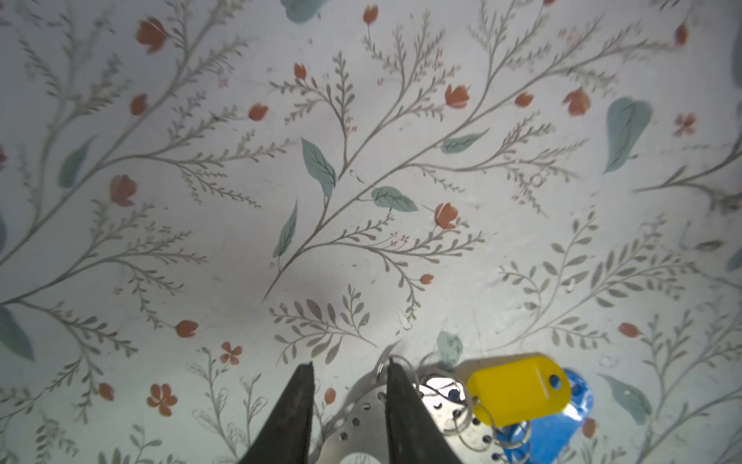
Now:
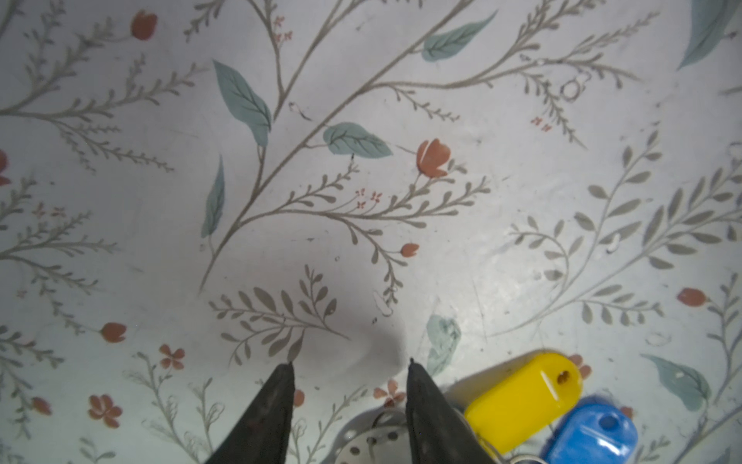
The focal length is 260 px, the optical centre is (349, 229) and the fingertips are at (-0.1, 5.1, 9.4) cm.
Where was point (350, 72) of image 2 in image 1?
[393, 155]
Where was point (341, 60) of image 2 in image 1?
[387, 147]
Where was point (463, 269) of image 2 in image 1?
[465, 297]
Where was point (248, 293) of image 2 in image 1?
[301, 303]
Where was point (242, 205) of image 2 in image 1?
[307, 236]
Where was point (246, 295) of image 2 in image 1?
[300, 305]
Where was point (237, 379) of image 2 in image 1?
[282, 376]
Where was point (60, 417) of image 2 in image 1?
[120, 403]
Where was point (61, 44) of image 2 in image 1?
[197, 117]
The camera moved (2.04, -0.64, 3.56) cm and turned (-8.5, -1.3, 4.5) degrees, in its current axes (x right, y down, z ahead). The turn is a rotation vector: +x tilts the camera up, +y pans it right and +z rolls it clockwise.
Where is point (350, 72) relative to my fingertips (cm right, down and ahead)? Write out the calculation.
Same point in image 1: (393, 155)
Lens distortion: small
With the camera's turn undone = (393, 155) rotated by (8.5, 1.3, -4.5) degrees = (394, 107)
Shift in x = 394 - 350 = 44 px
Pixels from centre = 394 - 349 = 45 px
Depth = (focal length · move right - pixels from centre · move ahead) / shift = (260 · 2.04 - 45 · 3.56) / 44 = (530.4 - 160.2) / 44 = 370.2 / 44 = 8.4 cm
Right of the camera ≈ 0.1 cm
Down from the camera ≈ -4.8 cm
From the fingertips = (right, down, depth) - fingertips = (0.1, -4.8, 8.4) - (-0.1, 5.1, 9.4) = (0.2, -9.9, -1.0) cm
Would closing now pinch that exact spot? no
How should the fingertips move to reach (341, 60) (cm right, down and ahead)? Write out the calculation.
Same point in image 1: (387, 147)
Lens distortion: small
With the camera's turn undone = (387, 147) rotated by (8.5, 1.3, -4.5) degrees = (387, 99)
Shift in x = 387 - 341 = 46 px
Pixels from centre = 387 - 349 = 38 px
Depth = (focal length · move right - pixels from centre · move ahead) / shift = (260 · 2.04 - 38 · 3.56) / 46 = (530.4 - 135.28) / 46 = 395.12 / 46 = 8.6 cm
Right of the camera ≈ -0.3 cm
Down from the camera ≈ -5.2 cm
From the fingertips = (right, down, depth) - fingertips = (-0.3, -5.2, 8.6) - (-0.1, 5.1, 9.4) = (-0.2, -10.3, -0.8) cm
Would closing now pinch that exact spot? no
